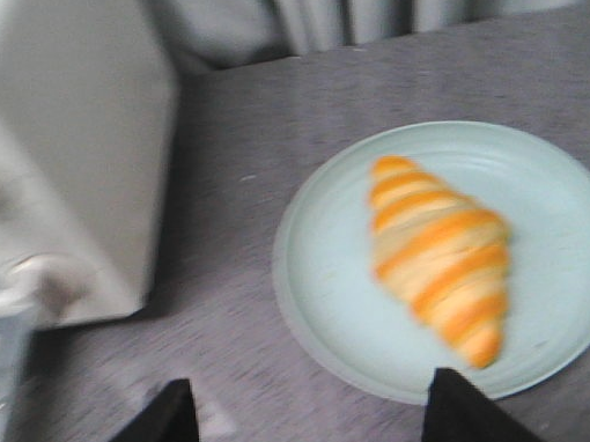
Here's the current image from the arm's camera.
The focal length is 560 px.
Do I correct left or right to get aligned with the plate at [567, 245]?
Answer:
Right
Forward gap along the approach axis between gripper tips and the plate?
Answer:
23.4 centimetres
How far must I translate sideways so my jaws align with the bread?
Answer:
7.6 centimetres right
